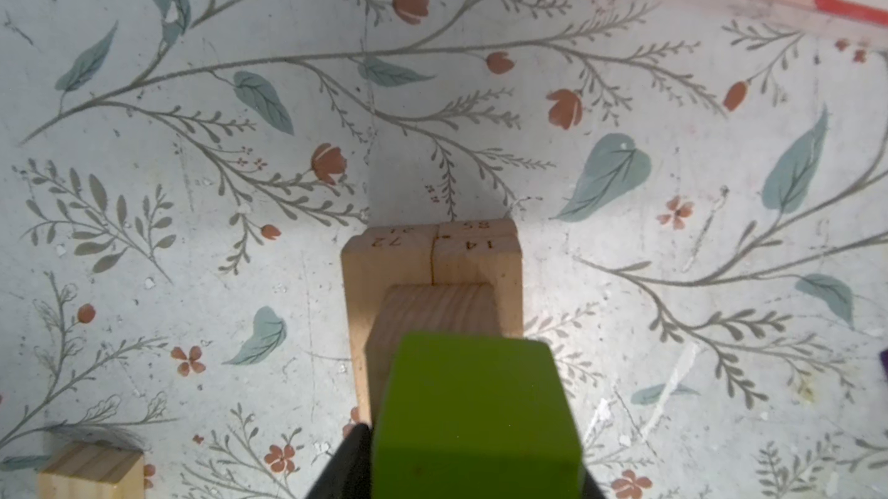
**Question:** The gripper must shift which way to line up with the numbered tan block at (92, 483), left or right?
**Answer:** left

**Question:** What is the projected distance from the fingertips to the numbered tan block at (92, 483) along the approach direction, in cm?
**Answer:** 3.3cm

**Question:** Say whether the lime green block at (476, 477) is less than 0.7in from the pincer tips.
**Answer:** no

